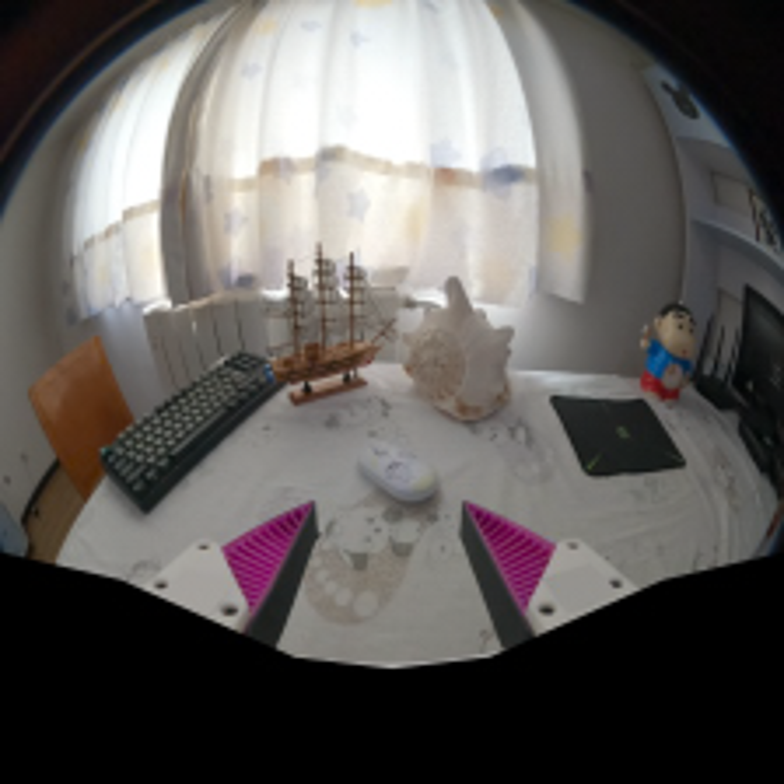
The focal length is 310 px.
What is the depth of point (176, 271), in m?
0.592
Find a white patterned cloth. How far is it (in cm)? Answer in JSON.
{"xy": [418, 596], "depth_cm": 21.7}
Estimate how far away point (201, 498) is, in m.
0.288
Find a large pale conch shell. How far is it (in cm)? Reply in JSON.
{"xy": [460, 362], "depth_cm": 43.3}
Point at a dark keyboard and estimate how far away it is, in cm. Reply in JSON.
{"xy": [148, 460], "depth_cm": 27.9}
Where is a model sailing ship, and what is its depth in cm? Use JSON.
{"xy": [337, 365], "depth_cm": 46.9}
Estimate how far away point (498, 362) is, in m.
0.425
